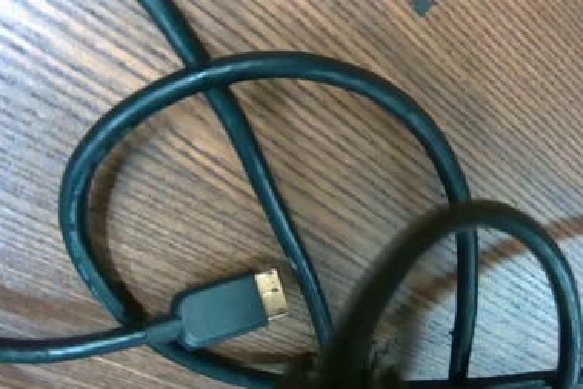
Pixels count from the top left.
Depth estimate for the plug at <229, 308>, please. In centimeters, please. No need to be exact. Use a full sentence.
Looking through the camera, the plug at <229, 308> is about 12 cm away.

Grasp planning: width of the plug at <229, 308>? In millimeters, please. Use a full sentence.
The plug at <229, 308> is approximately 15 mm in width.

